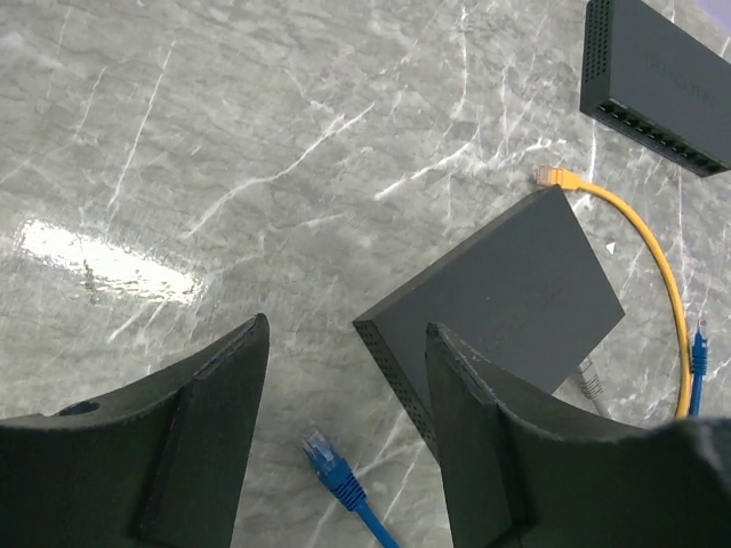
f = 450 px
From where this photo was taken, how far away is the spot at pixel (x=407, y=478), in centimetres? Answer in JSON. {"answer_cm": 23.9}
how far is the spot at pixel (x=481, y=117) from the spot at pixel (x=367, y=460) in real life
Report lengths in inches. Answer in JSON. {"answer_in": 8.8}
